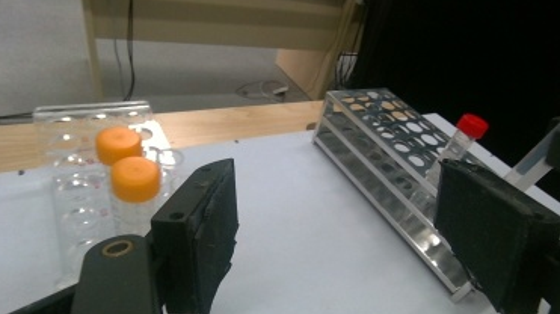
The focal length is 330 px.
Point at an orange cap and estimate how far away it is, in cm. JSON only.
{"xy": [135, 174], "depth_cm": 14.6}
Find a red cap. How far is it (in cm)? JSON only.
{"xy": [473, 126], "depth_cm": 26.1}
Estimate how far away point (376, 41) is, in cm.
139.8
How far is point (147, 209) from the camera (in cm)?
15.7
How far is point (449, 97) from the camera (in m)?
1.197
